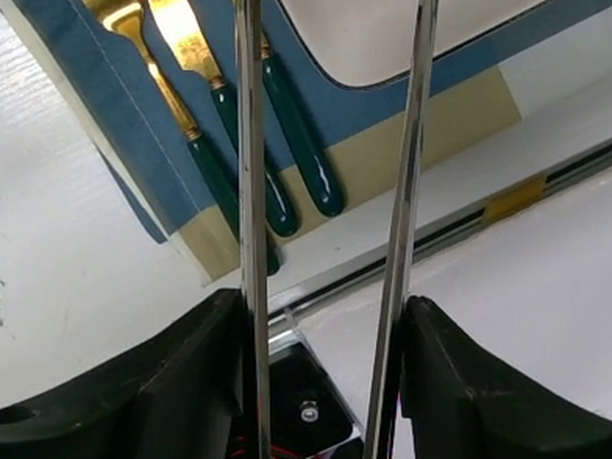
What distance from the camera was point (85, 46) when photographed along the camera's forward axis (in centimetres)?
28.1

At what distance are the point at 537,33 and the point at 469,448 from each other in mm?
259

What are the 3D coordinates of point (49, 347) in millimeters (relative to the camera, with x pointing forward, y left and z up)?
(344, 141, -65)

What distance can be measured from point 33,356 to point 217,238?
0.128 m

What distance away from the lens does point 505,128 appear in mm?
302

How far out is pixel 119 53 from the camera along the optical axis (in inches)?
11.15

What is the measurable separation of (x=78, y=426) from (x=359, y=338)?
28.4 centimetres

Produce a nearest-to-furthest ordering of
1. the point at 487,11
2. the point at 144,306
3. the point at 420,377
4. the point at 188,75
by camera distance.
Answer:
the point at 420,377 < the point at 487,11 < the point at 188,75 < the point at 144,306

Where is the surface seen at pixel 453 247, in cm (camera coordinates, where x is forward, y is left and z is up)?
(32.5, -7.9, -1.0)

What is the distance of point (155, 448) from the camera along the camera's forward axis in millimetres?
88

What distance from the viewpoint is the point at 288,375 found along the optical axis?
0.352m

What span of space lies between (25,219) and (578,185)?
0.284 meters

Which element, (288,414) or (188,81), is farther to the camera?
(288,414)

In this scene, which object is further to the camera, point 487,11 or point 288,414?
point 288,414

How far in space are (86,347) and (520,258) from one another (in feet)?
0.799

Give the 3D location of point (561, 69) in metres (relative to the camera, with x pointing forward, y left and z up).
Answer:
(0.288, -0.123, 0.077)

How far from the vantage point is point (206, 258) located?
32.2 centimetres

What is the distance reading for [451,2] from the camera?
265mm

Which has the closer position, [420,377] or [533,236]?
[420,377]

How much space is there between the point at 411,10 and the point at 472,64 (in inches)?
1.66

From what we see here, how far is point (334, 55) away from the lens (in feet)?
0.867

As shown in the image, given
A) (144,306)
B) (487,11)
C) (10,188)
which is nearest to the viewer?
(487,11)

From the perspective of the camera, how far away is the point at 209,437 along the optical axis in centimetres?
11.8
